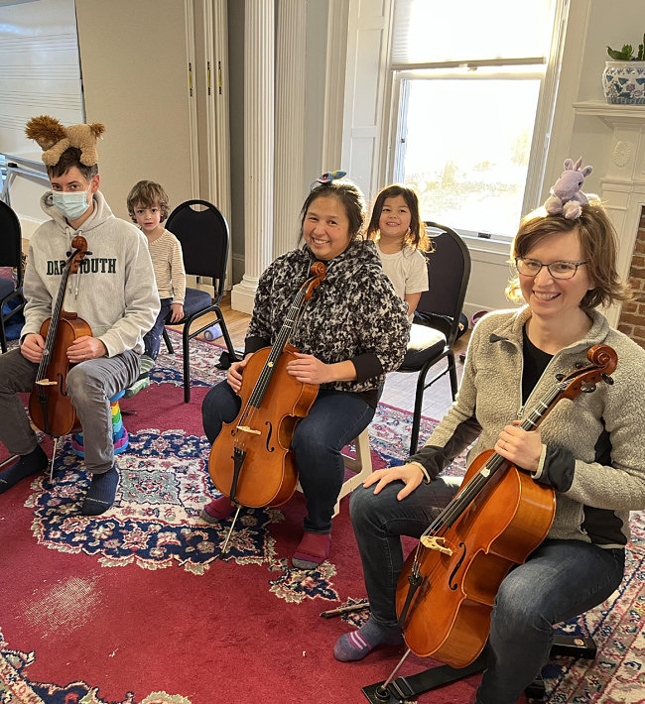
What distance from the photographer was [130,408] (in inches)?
106

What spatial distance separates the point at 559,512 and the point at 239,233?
367 centimetres

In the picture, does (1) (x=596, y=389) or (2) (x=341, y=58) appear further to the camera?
(2) (x=341, y=58)

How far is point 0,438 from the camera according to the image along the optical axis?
210 cm

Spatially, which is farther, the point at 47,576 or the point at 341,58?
the point at 341,58

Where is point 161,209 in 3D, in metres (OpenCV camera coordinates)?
(-0.72, -0.63, 2.73)

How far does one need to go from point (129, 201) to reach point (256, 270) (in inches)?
56.4

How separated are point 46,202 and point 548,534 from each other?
6.10 feet

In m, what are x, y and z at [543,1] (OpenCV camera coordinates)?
(1.18, -1.88, 3.28)

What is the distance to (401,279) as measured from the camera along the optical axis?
2316 mm

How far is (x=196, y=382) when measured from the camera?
297 centimetres

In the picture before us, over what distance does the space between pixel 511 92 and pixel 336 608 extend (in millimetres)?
3124

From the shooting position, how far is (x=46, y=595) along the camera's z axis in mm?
1649

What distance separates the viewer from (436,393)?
299 cm

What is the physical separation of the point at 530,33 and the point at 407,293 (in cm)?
202

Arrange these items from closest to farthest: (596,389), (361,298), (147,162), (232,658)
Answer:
(596,389) < (232,658) < (361,298) < (147,162)

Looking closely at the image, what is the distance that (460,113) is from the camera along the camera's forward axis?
382cm

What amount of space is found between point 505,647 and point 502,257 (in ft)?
9.76

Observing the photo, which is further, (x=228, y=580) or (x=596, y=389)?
(x=228, y=580)

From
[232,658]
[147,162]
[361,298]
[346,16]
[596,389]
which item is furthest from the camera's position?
[147,162]

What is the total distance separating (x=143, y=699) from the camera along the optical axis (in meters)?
1.36

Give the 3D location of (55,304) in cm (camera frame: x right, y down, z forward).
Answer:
(-88, -15, 201)

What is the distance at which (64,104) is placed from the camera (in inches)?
214
